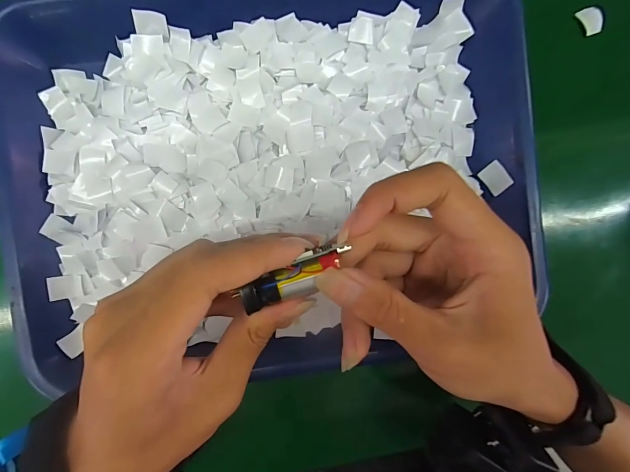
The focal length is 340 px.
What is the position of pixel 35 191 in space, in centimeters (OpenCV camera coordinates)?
(-17.6, -2.8, 21.0)

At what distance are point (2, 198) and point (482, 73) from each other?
319 mm

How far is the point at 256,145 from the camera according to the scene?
0.234 meters

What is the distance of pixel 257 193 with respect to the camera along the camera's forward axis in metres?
0.237

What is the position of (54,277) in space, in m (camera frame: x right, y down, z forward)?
(-0.166, 0.027, 0.210)

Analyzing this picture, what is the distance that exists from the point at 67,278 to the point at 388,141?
231mm

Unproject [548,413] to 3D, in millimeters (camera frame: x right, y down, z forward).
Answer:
(110, 84, 165)

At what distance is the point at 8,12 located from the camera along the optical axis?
0.199m

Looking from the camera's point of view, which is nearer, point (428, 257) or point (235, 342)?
point (235, 342)

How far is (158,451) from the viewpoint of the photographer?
0.453ft

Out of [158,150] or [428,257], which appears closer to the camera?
[428,257]

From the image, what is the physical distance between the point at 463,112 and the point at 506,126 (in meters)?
0.030

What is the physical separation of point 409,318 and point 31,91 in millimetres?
263

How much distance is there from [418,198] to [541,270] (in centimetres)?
14.9

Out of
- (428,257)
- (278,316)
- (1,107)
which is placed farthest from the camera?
(1,107)

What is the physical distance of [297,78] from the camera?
0.778 ft

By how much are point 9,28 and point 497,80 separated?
308mm

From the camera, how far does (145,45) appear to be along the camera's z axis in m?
0.220

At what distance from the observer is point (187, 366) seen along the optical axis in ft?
0.465

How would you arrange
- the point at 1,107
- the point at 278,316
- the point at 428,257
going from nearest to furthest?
1. the point at 278,316
2. the point at 428,257
3. the point at 1,107

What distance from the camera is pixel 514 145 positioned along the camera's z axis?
235 millimetres

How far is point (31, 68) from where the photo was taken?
214 millimetres

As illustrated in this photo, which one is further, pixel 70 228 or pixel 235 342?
pixel 70 228
